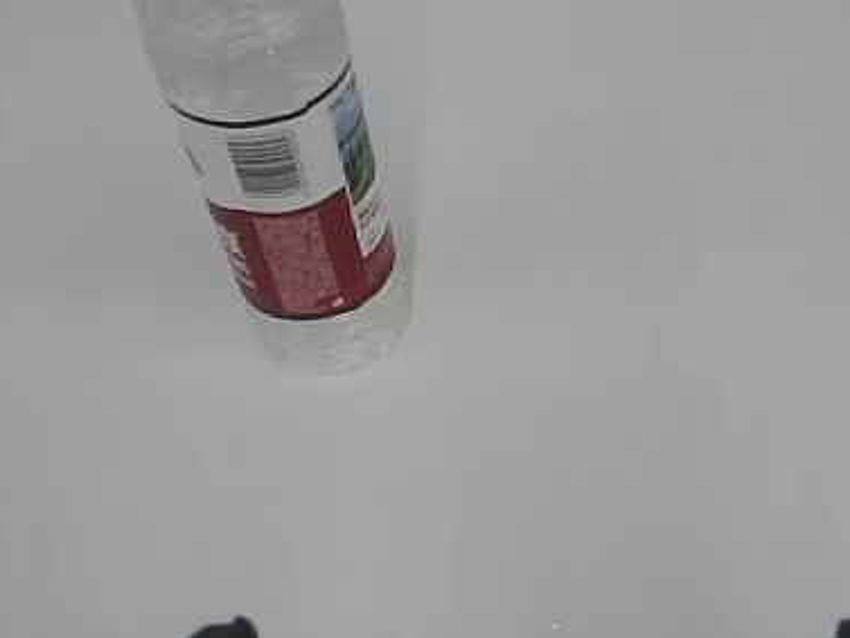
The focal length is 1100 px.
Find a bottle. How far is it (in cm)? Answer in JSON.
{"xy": [235, 5], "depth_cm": 32.9}
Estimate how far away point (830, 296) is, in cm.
45.3
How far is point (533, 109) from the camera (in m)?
0.540
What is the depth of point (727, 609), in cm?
36.5
